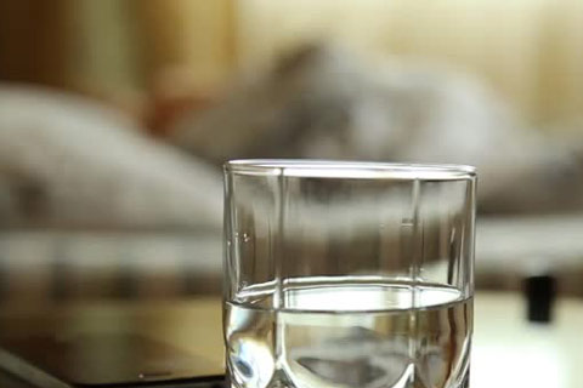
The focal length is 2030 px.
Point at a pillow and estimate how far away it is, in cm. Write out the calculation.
Pixel: (360, 117)
Endpoints: (174, 124), (542, 142)
Size in the image = sqrt((542 - 174)**2 + (142 - 124)**2) = 368 px
Real size ~ 38.4 cm
Distance = focal length * real size / size in the image = 2030 * 38.4 / 368 = 211.8 cm
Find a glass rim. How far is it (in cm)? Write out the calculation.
Pixel: (351, 169)
Endpoints: (225, 166), (475, 171)
Size in the image = sqrt((475 - 225)**2 + (171 - 166)**2) = 250 px
Real size ~ 8.1 cm
Distance = focal length * real size / size in the image = 2030 * 8.1 / 250 = 65.8 cm
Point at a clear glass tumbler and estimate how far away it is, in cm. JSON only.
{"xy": [347, 306], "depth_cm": 65.4}
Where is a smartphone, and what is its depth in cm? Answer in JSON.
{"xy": [111, 371], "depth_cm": 80.8}
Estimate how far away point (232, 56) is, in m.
2.954
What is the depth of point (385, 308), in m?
0.659
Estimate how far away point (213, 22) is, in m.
2.940
